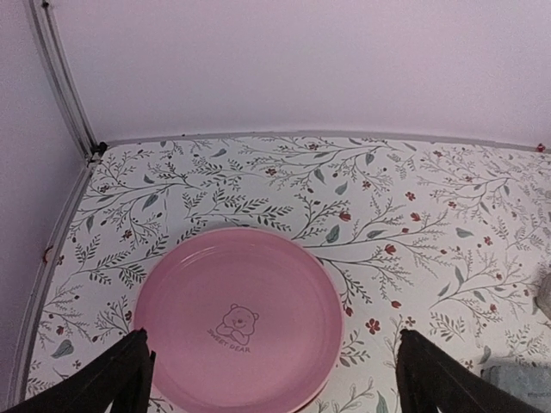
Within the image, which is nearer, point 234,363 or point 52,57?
point 234,363

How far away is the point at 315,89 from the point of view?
460 mm

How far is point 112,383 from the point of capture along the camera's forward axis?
0.07 metres

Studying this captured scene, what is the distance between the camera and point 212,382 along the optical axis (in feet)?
0.75

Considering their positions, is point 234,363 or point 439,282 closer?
point 234,363

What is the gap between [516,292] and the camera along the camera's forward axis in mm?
296

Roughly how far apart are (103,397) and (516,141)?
0.84 m

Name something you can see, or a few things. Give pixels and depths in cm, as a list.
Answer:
- pink plate [259, 285]: 29.3 cm

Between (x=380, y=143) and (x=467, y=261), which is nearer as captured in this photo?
(x=467, y=261)

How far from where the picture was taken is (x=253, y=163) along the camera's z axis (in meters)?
0.45

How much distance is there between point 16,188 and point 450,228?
633 mm

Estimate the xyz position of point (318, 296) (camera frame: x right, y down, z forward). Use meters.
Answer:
(0.046, 0.093, 0.278)

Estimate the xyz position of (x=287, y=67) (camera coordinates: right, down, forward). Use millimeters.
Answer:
(22, -213, 430)

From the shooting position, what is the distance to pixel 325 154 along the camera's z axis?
464mm

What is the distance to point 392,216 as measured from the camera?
0.38 metres

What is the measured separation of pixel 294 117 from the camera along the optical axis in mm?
501

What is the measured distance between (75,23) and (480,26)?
2.198ft

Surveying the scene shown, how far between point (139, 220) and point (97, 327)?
0.504 feet
